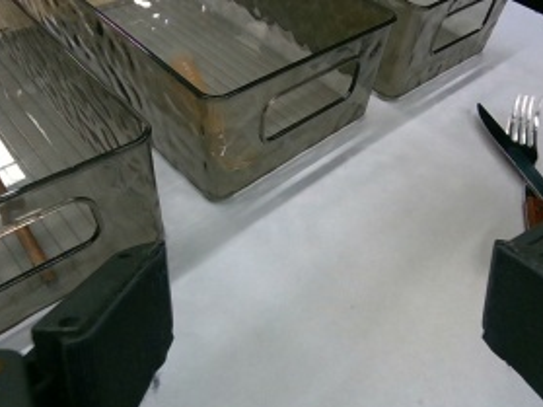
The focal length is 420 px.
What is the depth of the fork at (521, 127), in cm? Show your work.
True span ≈ 2.6 cm
Edges: (506, 126), (537, 129)
Apparent span = √((537 − 506)² + (129 − 126)²) = 31 px
Depth = focal length × true span ÷ apparent span = 420 × 2.6 ÷ 31 = 35.2 cm
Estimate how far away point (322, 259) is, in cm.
24.2
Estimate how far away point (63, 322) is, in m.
0.065
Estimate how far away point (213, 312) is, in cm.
21.6
